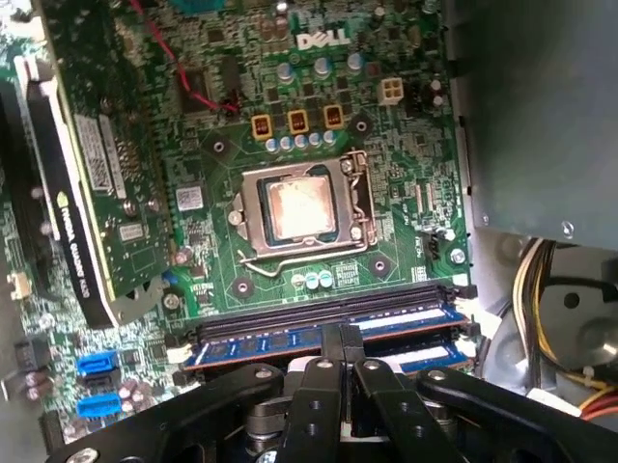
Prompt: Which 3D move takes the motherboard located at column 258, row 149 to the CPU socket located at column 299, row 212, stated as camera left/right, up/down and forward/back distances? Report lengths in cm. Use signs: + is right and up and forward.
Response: 2.2, -3.3, 0.0

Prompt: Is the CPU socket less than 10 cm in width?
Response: yes

